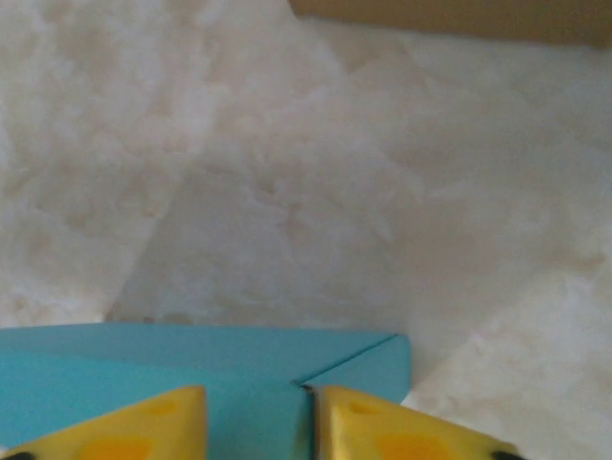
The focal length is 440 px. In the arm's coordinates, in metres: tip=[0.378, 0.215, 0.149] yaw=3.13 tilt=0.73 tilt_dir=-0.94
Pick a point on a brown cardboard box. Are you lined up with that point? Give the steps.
Brown cardboard box: at (555, 8)
Going straight down, the gripper lands at: (264, 407)
Offset right in the picture ≈ 0.072 m
Offset up in the picture ≈ 0.133 m
Picture right, in the arm's axes = (cos(yaw), sin(yaw)) = (cos(3.13), sin(3.13)) = (-1.000, 0.012)
Picture up, in the arm's axes = (-sin(yaw), cos(yaw)) = (-0.012, -1.000)
Move = offset right × picture right + offset up × picture up = 0.072 × (-1.000, 0.012) + 0.133 × (-0.012, -1.000) = (-0.074, -0.132) m
New position = tip + move = (0.378, 0.215) + (-0.074, -0.132) = (0.304, 0.083) m
Distance to move = √((-0.074)² + (-0.132)²) = 0.151 m
Lined up (within 0.02 m)? 0.151 ≥ 0.02, so no
